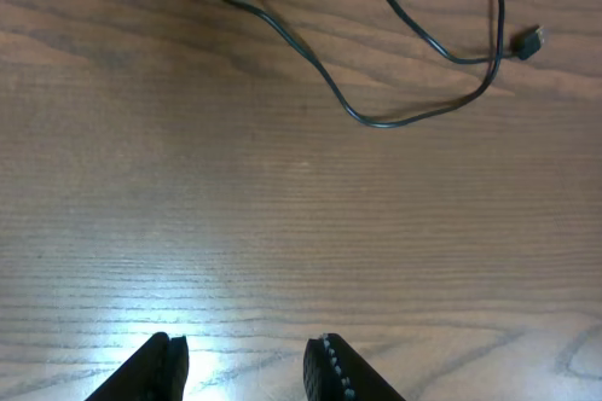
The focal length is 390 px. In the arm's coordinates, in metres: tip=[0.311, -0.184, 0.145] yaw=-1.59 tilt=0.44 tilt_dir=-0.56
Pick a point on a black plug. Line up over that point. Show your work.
Black plug: pixel (530, 40)
Where the gripper would land: (186, 253)
Offset right in the image ~ 0.237 m
Offset up in the image ~ 0.146 m
Image right, in the arm's axes = (cos(yaw), sin(yaw)) = (cos(-1.59), sin(-1.59)) = (-0.019, -1.000)
Image up, in the arm's axes = (-sin(yaw), cos(yaw)) = (1.000, -0.019)
Move = offset right * image right + offset up * image up = 0.237 * (-0.019, -1.000) + 0.146 * (1.000, -0.019) = (0.141, -0.240) m
Goal = tip + move = (0.311, -0.184) + (0.141, -0.240) = (0.452, -0.424) m
Distance to move = sqrt(0.141**2 + (-0.240)**2) = 0.278 m
Lined up already (within 0.02 m)? 0.278 >= 0.02, so no
